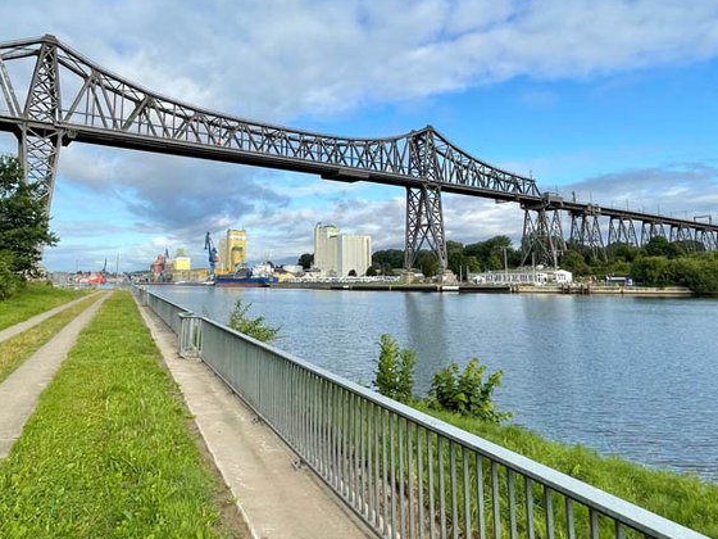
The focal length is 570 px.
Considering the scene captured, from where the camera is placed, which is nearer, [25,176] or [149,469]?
[149,469]

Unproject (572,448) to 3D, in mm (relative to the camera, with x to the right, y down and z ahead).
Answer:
(2927, 2483, 8275)

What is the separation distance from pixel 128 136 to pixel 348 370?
45.9m

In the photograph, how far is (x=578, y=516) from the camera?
5.26 meters

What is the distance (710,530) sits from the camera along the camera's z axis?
5407mm

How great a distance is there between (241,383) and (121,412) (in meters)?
1.74

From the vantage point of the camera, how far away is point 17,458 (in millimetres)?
4887

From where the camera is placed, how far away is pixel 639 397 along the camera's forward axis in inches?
549

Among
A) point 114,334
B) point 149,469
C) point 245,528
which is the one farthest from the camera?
point 114,334

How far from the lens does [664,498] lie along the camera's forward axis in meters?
6.23

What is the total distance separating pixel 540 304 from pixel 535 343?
37.5m

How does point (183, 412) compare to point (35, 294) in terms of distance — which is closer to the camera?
point (183, 412)

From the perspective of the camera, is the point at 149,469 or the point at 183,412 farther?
the point at 183,412

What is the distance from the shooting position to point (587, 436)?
10510mm

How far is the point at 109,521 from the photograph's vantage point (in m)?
3.77

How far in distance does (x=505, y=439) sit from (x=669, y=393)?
8.70 m

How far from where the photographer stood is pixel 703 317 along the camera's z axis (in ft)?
138

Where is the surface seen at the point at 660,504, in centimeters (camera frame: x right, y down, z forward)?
(299, 235, 605)

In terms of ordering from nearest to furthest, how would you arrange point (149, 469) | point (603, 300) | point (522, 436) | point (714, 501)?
1. point (149, 469)
2. point (714, 501)
3. point (522, 436)
4. point (603, 300)

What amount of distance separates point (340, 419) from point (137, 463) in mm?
1850

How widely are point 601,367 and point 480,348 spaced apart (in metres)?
5.11

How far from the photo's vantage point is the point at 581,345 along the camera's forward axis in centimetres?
2398

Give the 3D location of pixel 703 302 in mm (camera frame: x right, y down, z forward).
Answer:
(38257, 3618, 67824)
